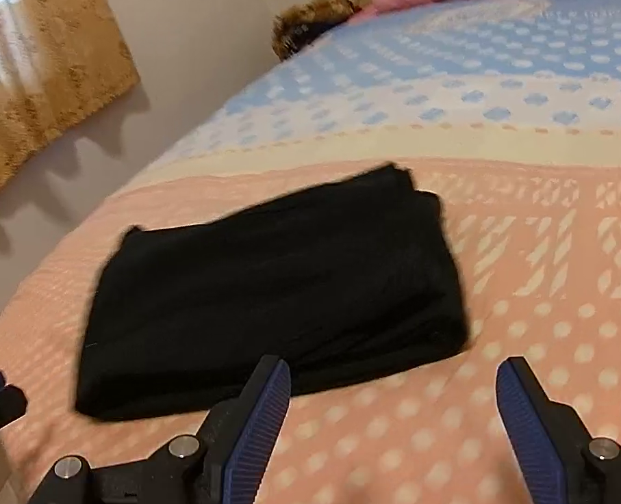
> what depth is point x=142, y=57 at
(in meters) Roughly is fine. Format: JSON
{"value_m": 1.44}
> distance from camera to point x=463, y=251? (in meters) Roughly is fine. Format: JSON
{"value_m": 0.25}
> Are the camera and point x=186, y=340 separated by more than 0.1 m? Format: JSON
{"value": true}
> Which one's nearer, point x=461, y=465 or point x=189, y=381? Format: JSON
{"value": "point x=461, y=465"}
> Need to know if point x=319, y=167 is further from the camera than point x=462, y=277. Format: JSON
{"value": true}
> What's the straight distance from point x=186, y=340 over to point x=461, y=465? (in meters) Roughly is fine. Format: JSON
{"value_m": 0.17}
> dist point x=462, y=277 to point x=463, y=251? (in meters) Roughly is fine. Format: JSON
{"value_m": 0.02}
> If you measured straight from point x=319, y=167 to point x=142, y=57 with a ruler, what would you get? (in meters) Roughly is fine. Format: JSON
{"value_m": 1.41}
